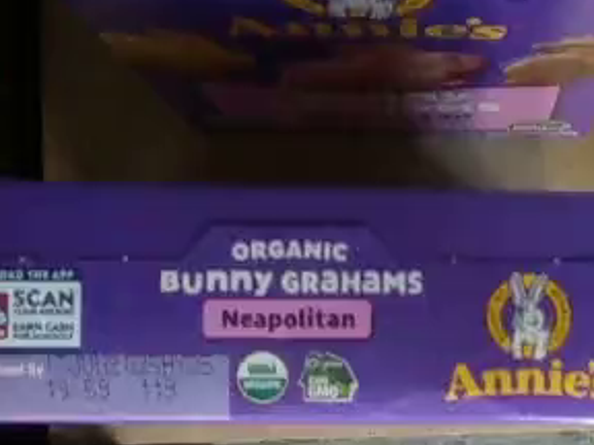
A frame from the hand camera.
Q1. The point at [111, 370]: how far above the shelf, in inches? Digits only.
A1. 8.0

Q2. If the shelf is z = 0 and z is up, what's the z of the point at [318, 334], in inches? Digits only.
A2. 8.0

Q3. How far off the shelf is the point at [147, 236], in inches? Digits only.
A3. 8.0

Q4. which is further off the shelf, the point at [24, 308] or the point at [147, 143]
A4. point at [24, 308]

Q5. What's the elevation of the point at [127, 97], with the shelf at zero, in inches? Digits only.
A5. 0.0

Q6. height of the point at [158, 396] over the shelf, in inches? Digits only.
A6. 8.0

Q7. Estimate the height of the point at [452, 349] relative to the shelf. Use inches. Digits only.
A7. 8.0

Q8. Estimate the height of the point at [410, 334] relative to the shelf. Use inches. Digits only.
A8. 8.0

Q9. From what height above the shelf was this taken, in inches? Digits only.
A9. 17.1

